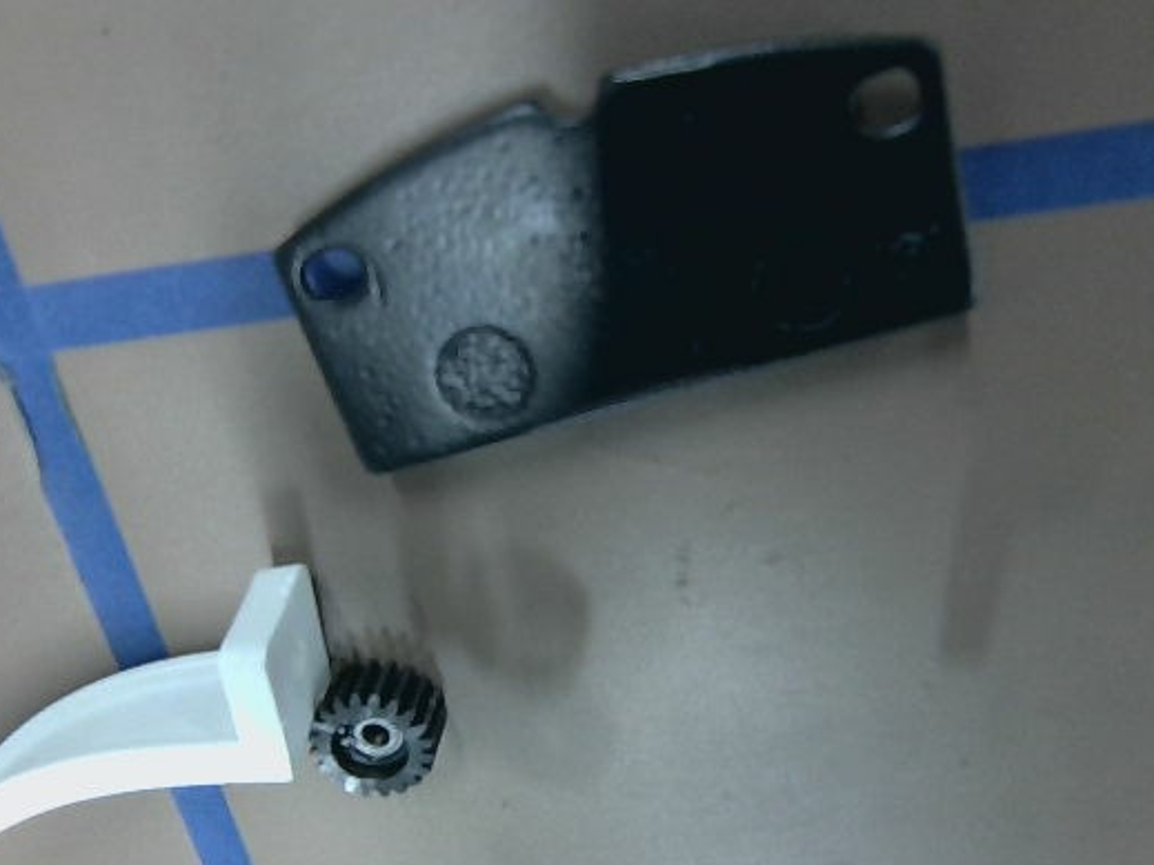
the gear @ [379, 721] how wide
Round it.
2cm

